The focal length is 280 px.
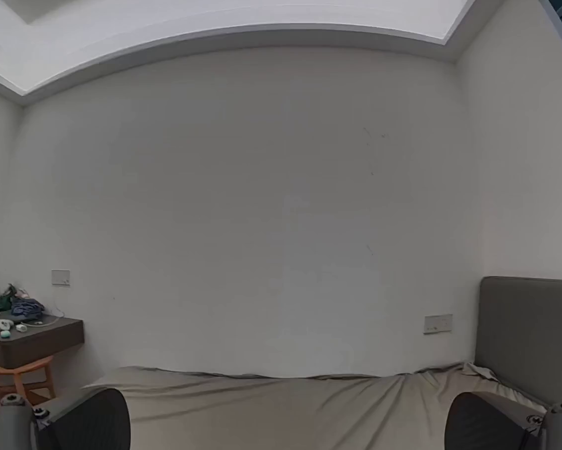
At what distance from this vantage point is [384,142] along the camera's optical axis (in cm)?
140.6

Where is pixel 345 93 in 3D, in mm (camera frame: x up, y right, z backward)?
(740, 348, -1456)

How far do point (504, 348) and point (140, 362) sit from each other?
187.5 cm

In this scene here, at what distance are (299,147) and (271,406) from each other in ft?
3.98

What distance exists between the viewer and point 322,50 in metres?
1.50

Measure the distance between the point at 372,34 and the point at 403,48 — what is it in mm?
236

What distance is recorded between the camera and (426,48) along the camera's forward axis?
4.573 ft

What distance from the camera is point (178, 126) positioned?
1476 mm

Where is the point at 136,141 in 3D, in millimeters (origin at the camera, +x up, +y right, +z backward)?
(502, -838, -1479)

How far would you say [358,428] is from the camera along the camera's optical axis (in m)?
0.78

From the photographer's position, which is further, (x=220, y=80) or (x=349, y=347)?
(x=220, y=80)

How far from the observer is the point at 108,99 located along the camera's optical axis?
1537mm

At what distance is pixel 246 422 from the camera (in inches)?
33.20

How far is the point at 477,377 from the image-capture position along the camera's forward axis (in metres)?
1.02

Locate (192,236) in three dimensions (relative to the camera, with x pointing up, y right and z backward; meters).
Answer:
(-0.052, -0.444, -1.386)

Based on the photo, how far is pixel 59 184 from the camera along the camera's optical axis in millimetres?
1475

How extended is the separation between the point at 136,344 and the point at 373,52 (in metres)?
2.18

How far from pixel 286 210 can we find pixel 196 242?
480 millimetres

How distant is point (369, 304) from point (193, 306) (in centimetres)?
87.4
